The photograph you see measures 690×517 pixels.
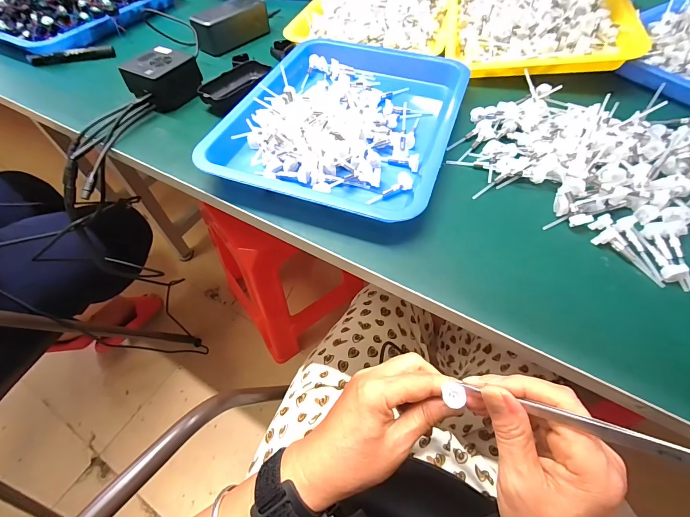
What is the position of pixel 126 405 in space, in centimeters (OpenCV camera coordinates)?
(-64.6, 43.5, 97.4)

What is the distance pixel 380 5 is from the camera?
536mm

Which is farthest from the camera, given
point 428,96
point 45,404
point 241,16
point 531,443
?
point 45,404

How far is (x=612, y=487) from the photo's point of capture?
0.174m

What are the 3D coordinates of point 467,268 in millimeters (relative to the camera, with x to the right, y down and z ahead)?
(121, 10, 324)

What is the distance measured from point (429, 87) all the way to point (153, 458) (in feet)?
1.890

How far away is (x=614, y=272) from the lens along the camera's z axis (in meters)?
0.305

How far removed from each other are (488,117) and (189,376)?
1.031 m

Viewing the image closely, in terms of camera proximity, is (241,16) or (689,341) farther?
(241,16)

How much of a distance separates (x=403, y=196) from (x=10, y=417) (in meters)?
1.264

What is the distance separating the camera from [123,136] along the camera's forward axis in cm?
43.1

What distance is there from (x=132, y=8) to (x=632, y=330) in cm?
90.1

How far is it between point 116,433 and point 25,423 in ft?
0.905

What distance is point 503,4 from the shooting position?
1.651 feet

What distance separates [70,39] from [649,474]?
1.493 metres

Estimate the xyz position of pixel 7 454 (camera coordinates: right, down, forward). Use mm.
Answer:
(-906, 527, 882)

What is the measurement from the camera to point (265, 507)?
0.222 metres

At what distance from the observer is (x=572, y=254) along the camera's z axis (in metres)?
0.317

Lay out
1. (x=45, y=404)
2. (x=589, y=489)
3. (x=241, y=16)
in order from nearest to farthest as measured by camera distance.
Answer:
(x=589, y=489) < (x=241, y=16) < (x=45, y=404)

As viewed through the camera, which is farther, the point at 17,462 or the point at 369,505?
the point at 17,462

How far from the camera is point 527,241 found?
0.328 meters

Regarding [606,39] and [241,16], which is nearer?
[606,39]

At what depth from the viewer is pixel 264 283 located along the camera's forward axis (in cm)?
73.0
